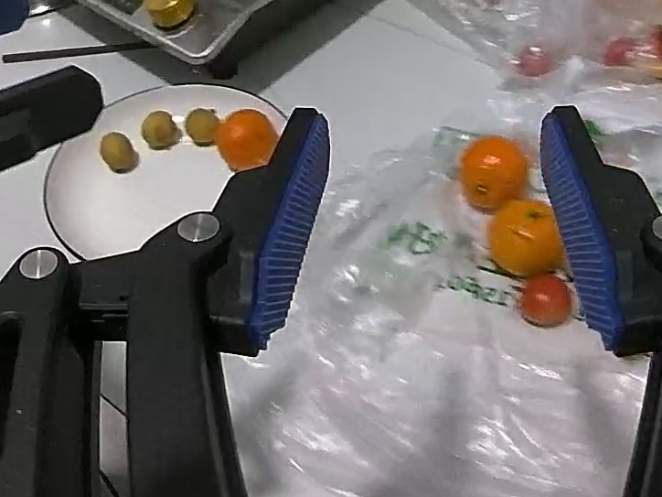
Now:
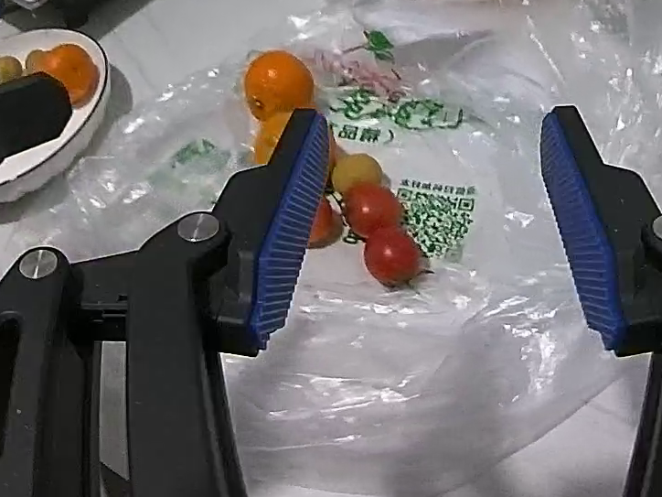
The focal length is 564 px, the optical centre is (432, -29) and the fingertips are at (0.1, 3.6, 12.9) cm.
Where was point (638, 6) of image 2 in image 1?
out of view
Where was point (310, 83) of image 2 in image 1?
[527, 170]
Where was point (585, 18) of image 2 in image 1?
out of view
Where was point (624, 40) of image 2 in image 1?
out of view
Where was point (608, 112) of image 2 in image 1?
out of view
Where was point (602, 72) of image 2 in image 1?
out of view
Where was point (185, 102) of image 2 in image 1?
[387, 180]
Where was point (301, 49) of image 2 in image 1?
[512, 135]
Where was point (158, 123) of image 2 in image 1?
[366, 203]
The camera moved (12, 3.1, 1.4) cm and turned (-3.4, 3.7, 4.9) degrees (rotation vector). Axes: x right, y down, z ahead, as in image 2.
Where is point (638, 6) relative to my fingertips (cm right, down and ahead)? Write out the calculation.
Match in image 1: out of view, so can't triangulate
Depth by eye ≈ 27.4 cm
Right of the camera ≈ 10.5 cm
Down from the camera ≈ 1.8 cm
Offset = (right, down, depth) − fingertips = (10.5, 1.8, 27.4) − (0.1, 3.6, 12.9) = (10.4, -1.8, 14.5) cm
Between the fingers? no
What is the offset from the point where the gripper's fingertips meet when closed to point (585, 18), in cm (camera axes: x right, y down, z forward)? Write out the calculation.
Match in image 1: out of view, so can't triangulate
Depth by eye ≈ 28.8 cm
Right of the camera ≈ 8.0 cm
Down from the camera ≈ 2.5 cm
Offset = (right, down, depth) − fingertips = (8.0, 2.5, 28.8) − (0.1, 3.6, 12.9) = (7.9, -1.1, 15.9) cm
Between the fingers? no
